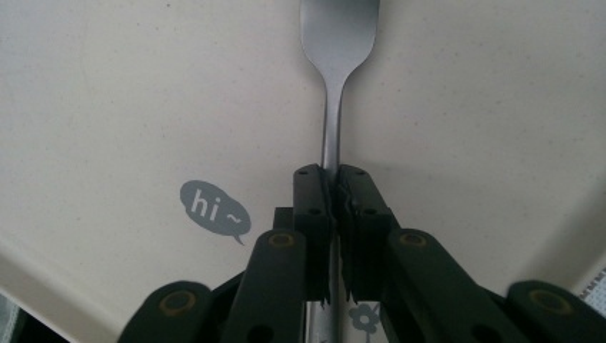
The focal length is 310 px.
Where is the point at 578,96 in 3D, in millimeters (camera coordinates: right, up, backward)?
(87, 23, -97)

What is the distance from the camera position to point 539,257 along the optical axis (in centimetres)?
10.5

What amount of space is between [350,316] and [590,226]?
86 mm

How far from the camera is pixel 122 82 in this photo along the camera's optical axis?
12.9cm

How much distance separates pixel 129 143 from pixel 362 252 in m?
0.11

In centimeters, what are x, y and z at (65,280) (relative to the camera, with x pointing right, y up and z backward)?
(-11.6, -5.4, -15.0)

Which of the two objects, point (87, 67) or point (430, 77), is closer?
point (430, 77)

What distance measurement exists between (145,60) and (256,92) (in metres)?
0.05

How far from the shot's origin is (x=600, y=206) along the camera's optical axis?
10.0cm

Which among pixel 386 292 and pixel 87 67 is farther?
pixel 87 67

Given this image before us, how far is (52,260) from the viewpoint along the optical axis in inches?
5.96

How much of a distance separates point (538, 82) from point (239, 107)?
102 millimetres

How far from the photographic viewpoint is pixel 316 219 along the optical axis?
0.07 metres

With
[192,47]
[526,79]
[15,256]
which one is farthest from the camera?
[15,256]

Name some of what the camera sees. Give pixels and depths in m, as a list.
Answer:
- metal fork [330, 107]: 0.101 m

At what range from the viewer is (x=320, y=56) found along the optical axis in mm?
87

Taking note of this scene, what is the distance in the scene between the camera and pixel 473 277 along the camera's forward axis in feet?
0.37

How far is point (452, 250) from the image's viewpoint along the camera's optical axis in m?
0.11
